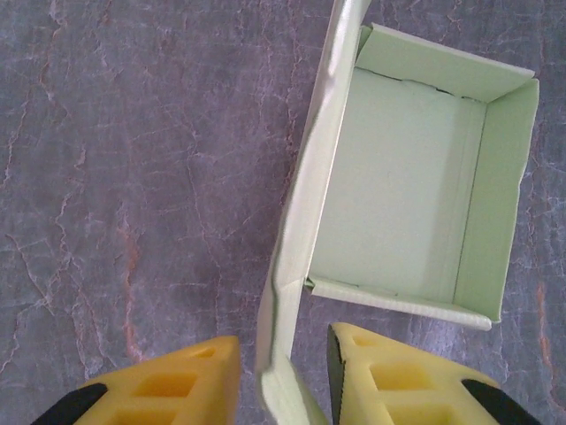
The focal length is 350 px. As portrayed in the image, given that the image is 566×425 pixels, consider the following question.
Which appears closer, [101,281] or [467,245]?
[101,281]

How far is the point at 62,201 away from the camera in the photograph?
20.7cm

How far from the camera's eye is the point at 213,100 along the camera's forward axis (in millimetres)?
221

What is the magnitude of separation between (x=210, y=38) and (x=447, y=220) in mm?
195

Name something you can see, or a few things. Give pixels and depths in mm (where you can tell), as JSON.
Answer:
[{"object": "tray", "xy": [398, 177], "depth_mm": 227}, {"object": "lid", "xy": [305, 204]}]

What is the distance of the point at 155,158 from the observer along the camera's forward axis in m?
0.21

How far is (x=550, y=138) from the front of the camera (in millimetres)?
242

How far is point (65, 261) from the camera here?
8.05 inches

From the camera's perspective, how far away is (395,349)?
0.08 metres

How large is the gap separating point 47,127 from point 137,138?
0.05 m

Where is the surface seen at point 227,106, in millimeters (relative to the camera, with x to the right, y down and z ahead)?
(-32, -68, 221)

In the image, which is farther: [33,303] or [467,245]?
[467,245]

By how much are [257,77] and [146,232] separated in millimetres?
121

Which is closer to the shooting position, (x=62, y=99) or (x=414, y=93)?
(x=62, y=99)

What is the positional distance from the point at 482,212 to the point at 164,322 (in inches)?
8.31

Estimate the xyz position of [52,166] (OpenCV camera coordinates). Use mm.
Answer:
(-136, -29, 208)

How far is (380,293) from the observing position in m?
0.20

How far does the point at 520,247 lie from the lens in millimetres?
233
